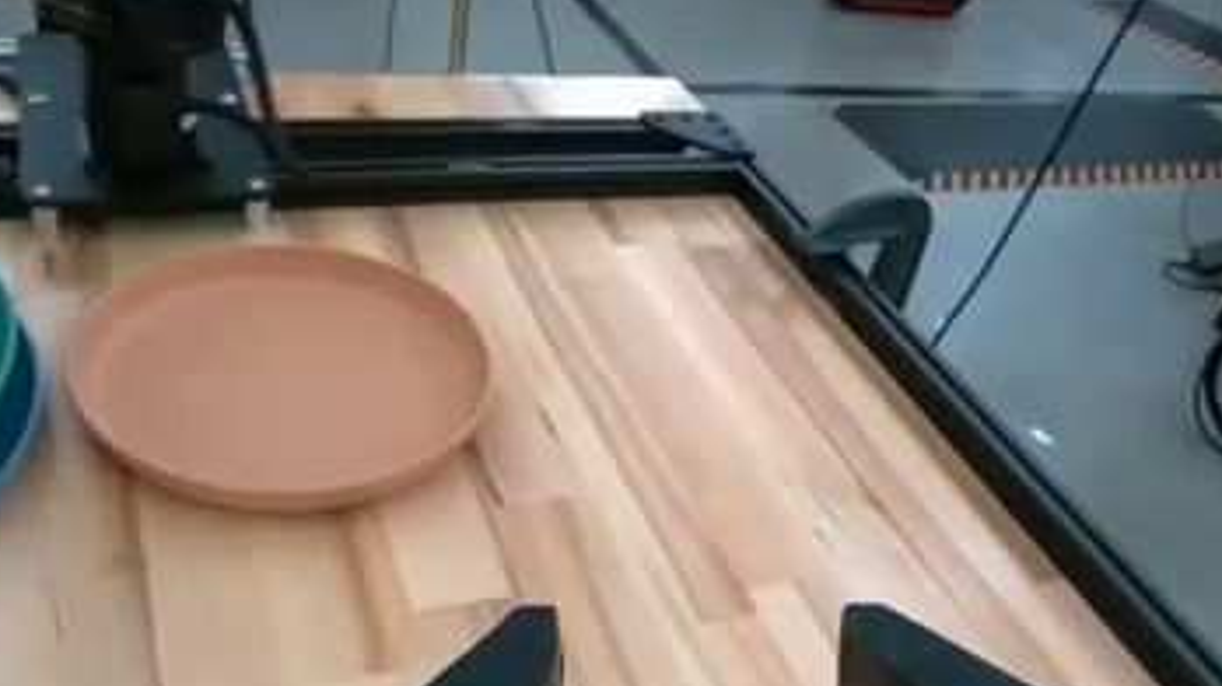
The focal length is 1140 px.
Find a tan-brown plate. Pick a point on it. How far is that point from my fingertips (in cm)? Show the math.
Where the fingertips would meet: pixel (720, 645), depth ≈ 10.9 cm
Tan-brown plate: pixel (285, 372), depth ≈ 53.4 cm
Forward = object depth - fingertip depth = 53.4 - 10.9 = 42.5 cm
Right of the fingertips ≈ -16.4 cm
Down from the fingertips ≈ -5.6 cm
Total distance = √(forward² + right² + down²) = √(42.5² + (-16.4)² + (-5.6)²) = 45.9 cm
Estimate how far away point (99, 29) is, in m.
0.558
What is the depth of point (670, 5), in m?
3.387
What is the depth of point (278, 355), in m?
0.545
